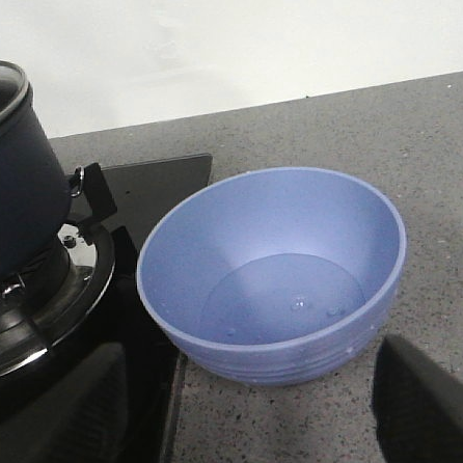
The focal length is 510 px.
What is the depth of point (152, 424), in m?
0.287
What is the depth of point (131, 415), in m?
0.294
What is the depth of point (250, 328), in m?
0.319
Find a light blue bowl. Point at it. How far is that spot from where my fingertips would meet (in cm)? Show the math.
Where the fingertips would meet: at (257, 375), depth ≈ 11.7 cm
Light blue bowl: at (269, 273), depth ≈ 35.2 cm
Forward = object depth - fingertip depth = 35.2 - 11.7 = 23.5 cm
Right of the fingertips ≈ 1.0 cm
Down from the fingertips ≈ -0.7 cm
Total distance = √(forward² + right² + down²) = √(23.5² + 1.0² + (-0.7)²) = 23.5 cm
